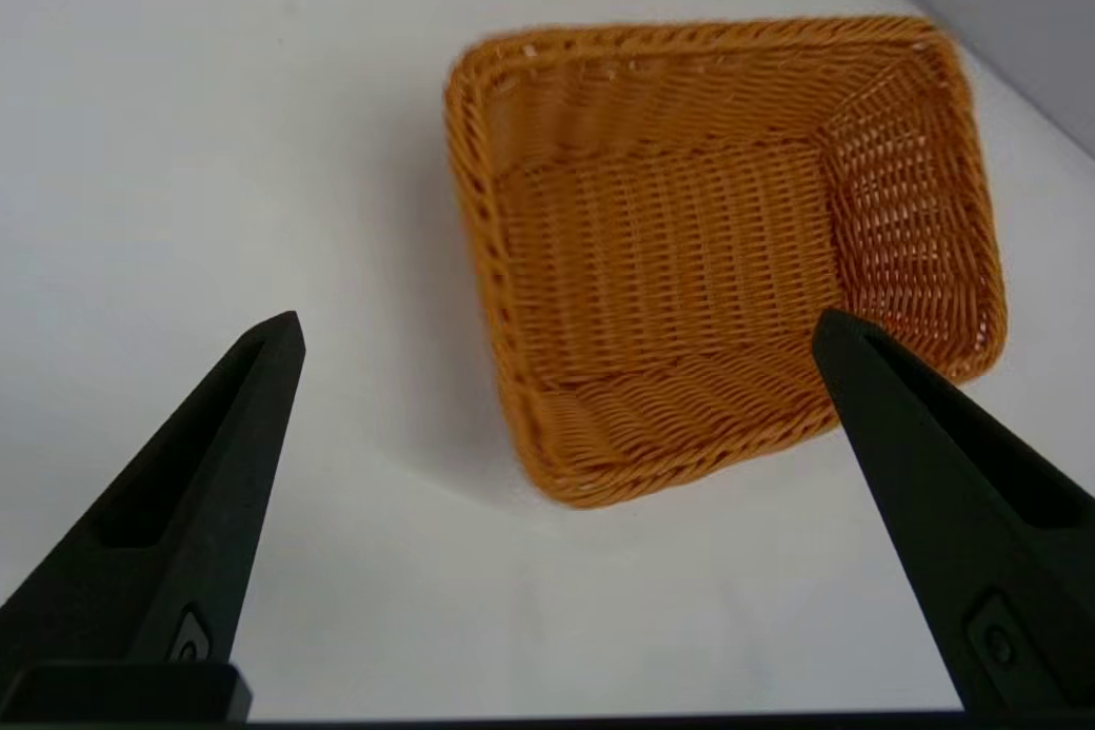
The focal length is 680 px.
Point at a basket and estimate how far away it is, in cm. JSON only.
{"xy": [721, 180], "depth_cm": 39.2}
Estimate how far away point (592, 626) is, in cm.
37.6
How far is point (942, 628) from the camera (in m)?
0.088
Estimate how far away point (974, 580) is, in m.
0.081
